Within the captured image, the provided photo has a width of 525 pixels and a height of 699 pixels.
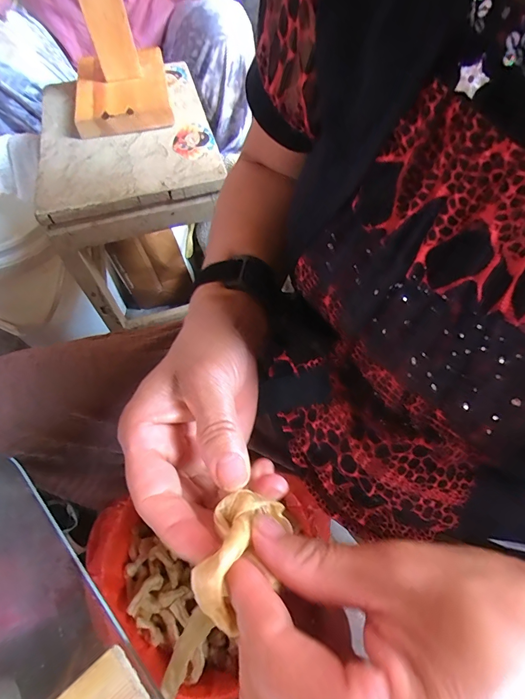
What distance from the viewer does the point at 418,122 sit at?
0.166m

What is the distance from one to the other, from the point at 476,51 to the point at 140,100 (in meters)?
0.573

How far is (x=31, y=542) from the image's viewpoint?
1.759 feet

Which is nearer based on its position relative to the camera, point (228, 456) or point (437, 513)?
point (228, 456)

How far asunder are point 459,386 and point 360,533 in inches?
9.11

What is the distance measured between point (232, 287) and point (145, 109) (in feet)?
1.569

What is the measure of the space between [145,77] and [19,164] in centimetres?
31.7

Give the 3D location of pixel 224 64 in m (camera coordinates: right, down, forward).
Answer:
(-0.080, -0.595, 0.796)

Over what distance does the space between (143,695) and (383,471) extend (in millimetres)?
216

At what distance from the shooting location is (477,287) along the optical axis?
0.553 ft

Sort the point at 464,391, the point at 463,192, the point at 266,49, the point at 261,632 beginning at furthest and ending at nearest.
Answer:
the point at 266,49 > the point at 464,391 > the point at 463,192 > the point at 261,632

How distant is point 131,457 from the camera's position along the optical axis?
180mm

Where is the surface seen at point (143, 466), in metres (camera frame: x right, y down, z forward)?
(-0.055, 0.054, 0.177)

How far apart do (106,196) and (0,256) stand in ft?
0.760

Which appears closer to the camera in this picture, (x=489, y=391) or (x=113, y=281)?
(x=489, y=391)

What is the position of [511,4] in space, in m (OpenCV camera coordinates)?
(0.086, -0.119, 0.132)

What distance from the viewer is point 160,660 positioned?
1.486 ft

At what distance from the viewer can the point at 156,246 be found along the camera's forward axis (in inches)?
31.83

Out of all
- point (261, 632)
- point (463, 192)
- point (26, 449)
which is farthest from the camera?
point (26, 449)

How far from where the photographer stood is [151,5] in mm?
819

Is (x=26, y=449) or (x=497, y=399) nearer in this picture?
(x=497, y=399)

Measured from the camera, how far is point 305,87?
0.236 metres

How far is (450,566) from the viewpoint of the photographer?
118 millimetres
